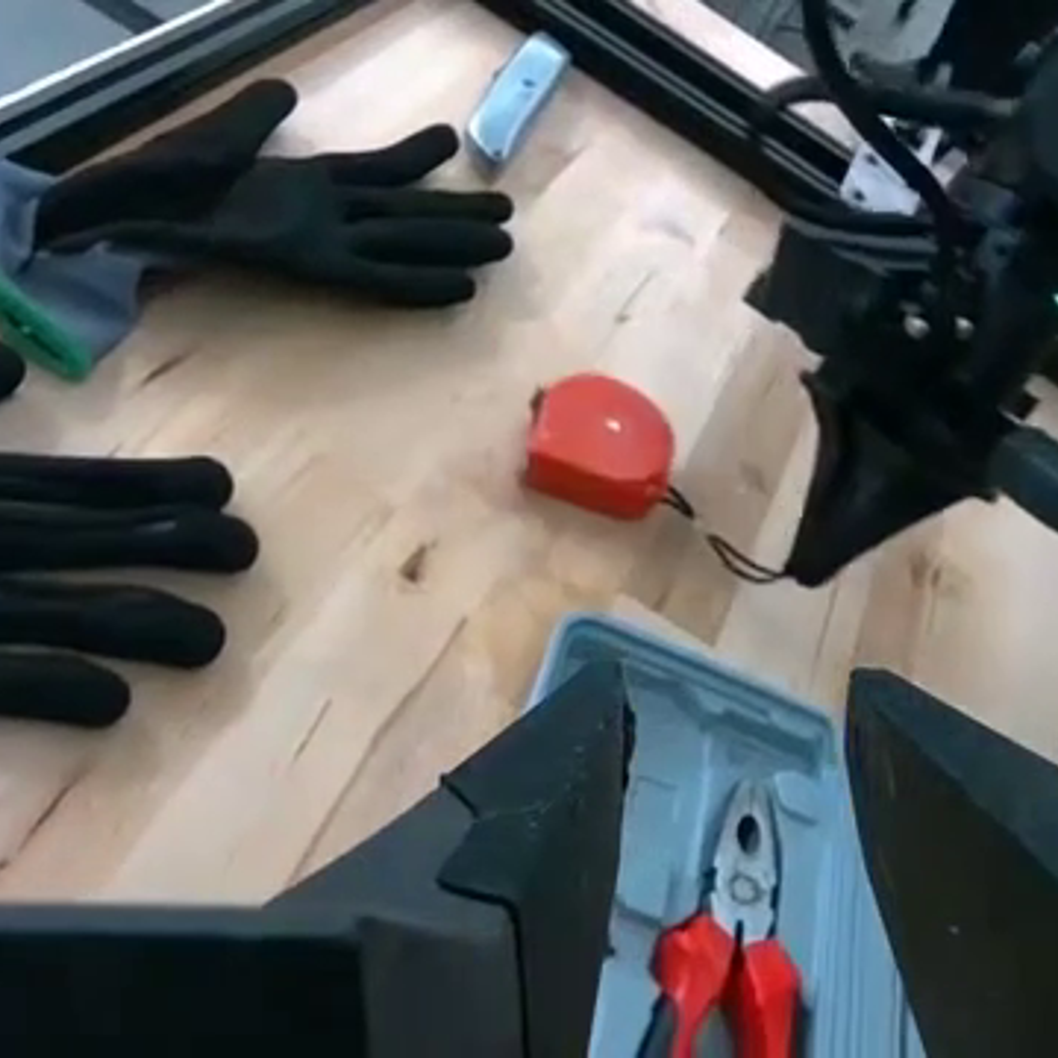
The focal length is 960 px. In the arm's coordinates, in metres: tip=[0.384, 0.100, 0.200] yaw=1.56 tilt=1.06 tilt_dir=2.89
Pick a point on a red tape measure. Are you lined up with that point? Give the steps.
Red tape measure: pixel (592, 445)
Spot straight below the gripper: (386, 1033)
Offset right in the picture ≈ 0.042 m
Offset up in the picture ≈ 0.214 m
Picture right, in the arm's axes = (cos(yaw), sin(yaw)) = (cos(1.56), sin(1.56)) = (0.011, 1.000)
Picture up, in the arm's axes = (-sin(yaw), cos(yaw)) = (-1.000, 0.011)
Move = offset right × picture right + offset up × picture up = 0.042 × (0.011, 1.000) + 0.214 × (-1.000, 0.011) = (-0.214, 0.044) m
Target = tip + move = (0.384, 0.100) + (-0.214, 0.044) = (0.170, 0.144) m
Length of the move = √((-0.214)² + 0.044²) = 0.218 m
Lined up (within 0.02 m)? 0.218 ≥ 0.02, so no
